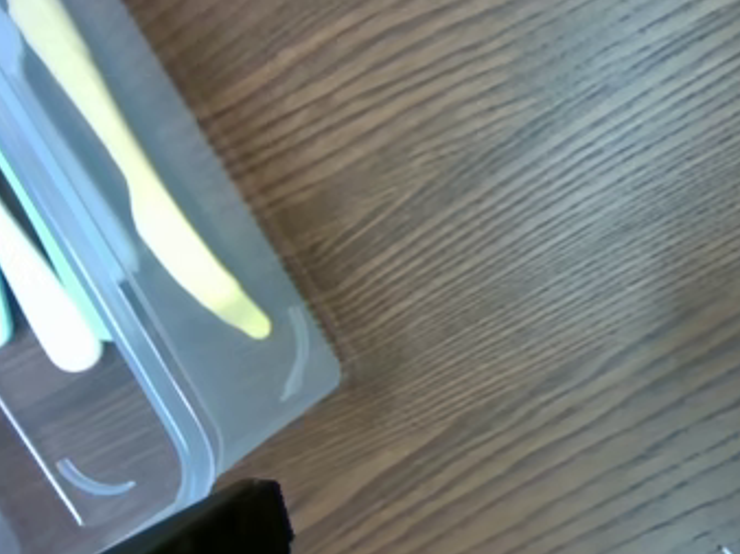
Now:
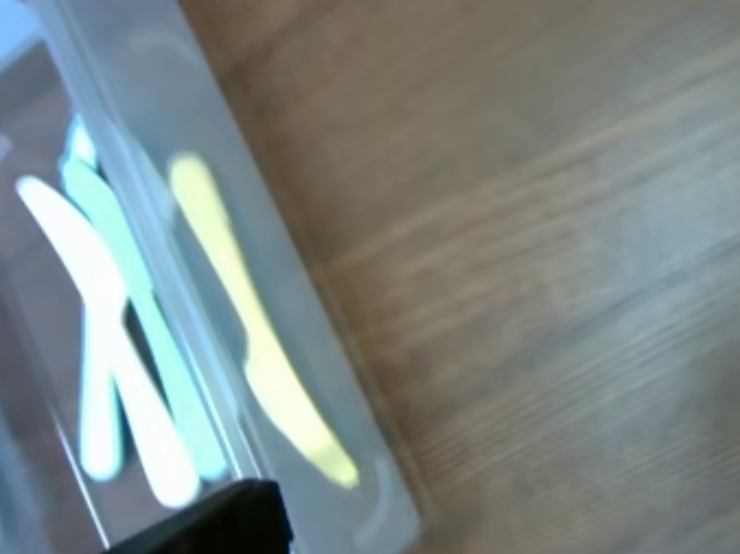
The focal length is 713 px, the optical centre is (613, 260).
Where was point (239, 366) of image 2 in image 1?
[124, 219]
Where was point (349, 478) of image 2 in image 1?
[262, 332]
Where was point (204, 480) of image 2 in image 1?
[105, 343]
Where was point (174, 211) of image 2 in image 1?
[21, 47]
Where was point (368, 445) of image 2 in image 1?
[280, 296]
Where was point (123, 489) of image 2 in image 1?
[18, 357]
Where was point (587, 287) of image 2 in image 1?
[501, 107]
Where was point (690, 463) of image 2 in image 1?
[620, 288]
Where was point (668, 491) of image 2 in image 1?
[599, 319]
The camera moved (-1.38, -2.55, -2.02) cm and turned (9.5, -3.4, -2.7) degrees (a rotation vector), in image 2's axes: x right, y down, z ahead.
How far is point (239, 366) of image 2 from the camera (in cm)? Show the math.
In image 1: (124, 219)
Lens distortion: small
Corrected for the turn = (124, 219) rotated by (-9.5, 3.4, 2.7) degrees = (183, 316)
Disparity in x = 183 − 239 = -56 px
Pixels from centre = 183 − 613 = -430 px
Depth = (focal length × move right − pixels from centre × move ahead) ÷ disparity = (713 × (-1.38) − (-430) × (-2.02)) ÷ (-56) = (-983.94 − 868.6) ÷ (-56) = -1852.54 ÷ (-56) = 33.1 cm
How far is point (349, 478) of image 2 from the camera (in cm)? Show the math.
In image 1: (262, 332)
Lens distortion: small
Corrected for the turn = (262, 332) rotated by (-9.5, 3.4, 2.7) degrees = (298, 435)
Disparity in x = 298 − 349 = -51 px
Pixels from centre = 298 − 613 = -315 px
Depth = (focal length × move right − pixels from centre × move ahead) ÷ disparity = (713 × (-1.38) − (-315) × (-2.02)) ÷ (-51) = (-983.94 − 636.3) ÷ (-51) = -1620.24 ÷ (-51) = 31.8 cm
